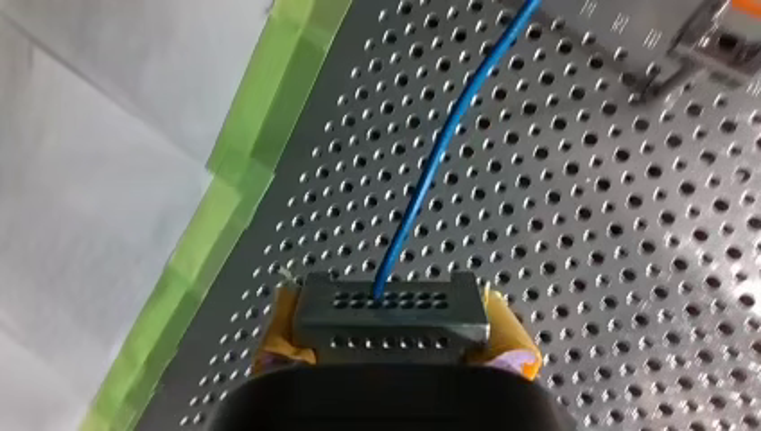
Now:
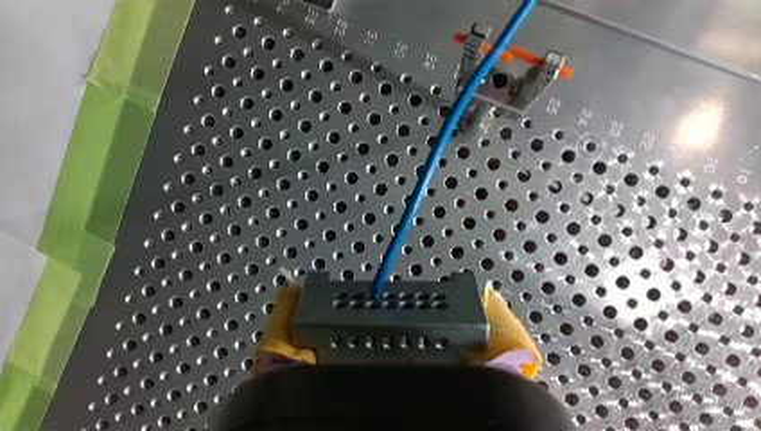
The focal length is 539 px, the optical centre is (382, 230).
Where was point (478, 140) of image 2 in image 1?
[660, 114]
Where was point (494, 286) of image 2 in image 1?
[649, 273]
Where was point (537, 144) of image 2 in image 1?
[729, 125]
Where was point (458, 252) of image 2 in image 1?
[614, 231]
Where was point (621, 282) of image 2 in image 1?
out of view
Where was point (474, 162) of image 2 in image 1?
[651, 137]
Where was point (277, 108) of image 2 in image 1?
[445, 58]
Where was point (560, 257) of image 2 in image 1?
[732, 254]
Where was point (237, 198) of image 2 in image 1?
[392, 145]
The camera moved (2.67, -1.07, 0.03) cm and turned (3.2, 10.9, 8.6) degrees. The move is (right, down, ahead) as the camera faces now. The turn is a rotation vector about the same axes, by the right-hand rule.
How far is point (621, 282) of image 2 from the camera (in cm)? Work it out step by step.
In image 1: out of view, so can't triangulate
Depth by eye ≈ 33.7 cm
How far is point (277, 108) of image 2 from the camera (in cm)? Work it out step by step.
In image 1: (445, 58)
Lens distortion: small
Corrected for the turn = (445, 58) rotated by (-3.2, -10.9, -8.6) degrees = (318, 91)
Disparity in x = 318 − 277 = 41 px
Pixels from centre = 318 − 382 = -64 px
Depth = (focal length × move right − pixels from centre × move ahead) ÷ disparity = (539 × 2.67 − (-64) × 0.03) ÷ 41 = (1439.13 − (-1.92)) ÷ 41 = 1441.05 ÷ 41 = 35.1 cm
